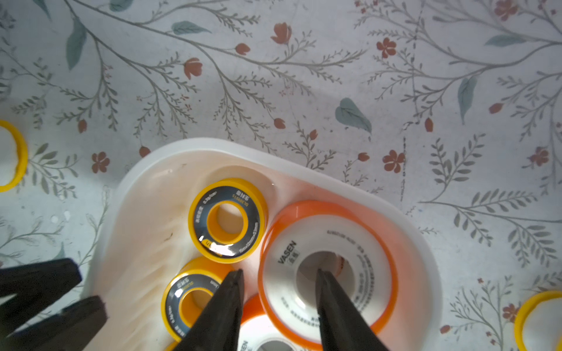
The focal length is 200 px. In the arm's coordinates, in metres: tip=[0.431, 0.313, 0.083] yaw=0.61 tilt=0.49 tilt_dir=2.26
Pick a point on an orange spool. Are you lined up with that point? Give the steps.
Orange spool: pixel (311, 225)
Spot straight below the gripper: (280, 271)
Error right in the image ≈ 0.016 m
Error up in the image ≈ 0.024 m
Image right, in the arm's axes = (cos(yaw), sin(yaw)) = (cos(0.61), sin(0.61)) = (0.820, 0.573)
Image up, in the arm's axes = (-sin(yaw), cos(yaw)) = (-0.573, 0.820)
Move = error right × image right + error up × image up = 0.016 × (0.820, 0.573) + 0.024 × (-0.573, 0.820) = (-0.001, 0.029) m
Goal = tip + move = (0.431, 0.313) + (-0.001, 0.029) = (0.430, 0.342) m
Length of the move = √((-0.001)² + 0.029²) = 0.029 m
Lined up (within 0.02 m)? 0.029 ≥ 0.02, so no
